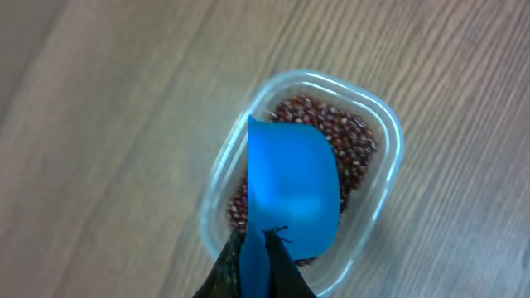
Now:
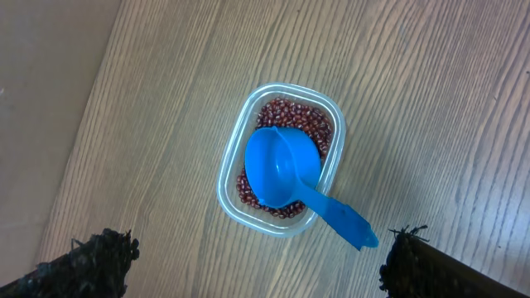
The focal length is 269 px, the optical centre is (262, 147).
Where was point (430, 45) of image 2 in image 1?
[506, 53]
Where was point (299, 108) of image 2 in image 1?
[332, 112]
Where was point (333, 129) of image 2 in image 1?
[381, 147]
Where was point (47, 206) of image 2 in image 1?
out of view
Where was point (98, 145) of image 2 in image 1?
[37, 127]
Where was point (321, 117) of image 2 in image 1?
[362, 129]
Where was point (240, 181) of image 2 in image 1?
[232, 206]
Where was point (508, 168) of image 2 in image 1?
out of view
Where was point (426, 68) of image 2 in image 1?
[498, 82]
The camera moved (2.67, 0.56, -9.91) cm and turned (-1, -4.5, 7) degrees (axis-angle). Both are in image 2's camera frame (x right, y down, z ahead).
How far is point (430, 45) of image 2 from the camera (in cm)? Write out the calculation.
In image 1: (506, 53)
Lens distortion: small
Corrected for the turn = (506, 53) rotated by (1, 4.5, -7) degrees = (534, 7)
Parallax in x = 534 − 430 = 104 px
Pixels from centre = 534 − 262 = 272 px
Depth = (focal length × move right − pixels from centre × move ahead) ÷ parallax = (269 × 2.67 − 272 × (-9.91)) ÷ 104 = (718.23 − (-2695.52)) ÷ 104 = 3413.75 ÷ 104 = 32.8 cm
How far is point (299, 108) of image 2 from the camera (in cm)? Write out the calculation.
In image 1: (332, 112)
Lens distortion: small
Corrected for the turn = (332, 112) rotated by (1, 4.5, -7) degrees = (350, 97)
Parallax in x = 350 − 299 = 51 px
Pixels from centre = 350 − 262 = 88 px
Depth = (focal length × move right − pixels from centre × move ahead) ÷ parallax = (269 × 2.67 − 88 × (-9.91)) ÷ 51 = (718.23 − (-872.08)) ÷ 51 = 1590.31 ÷ 51 = 31.2 cm
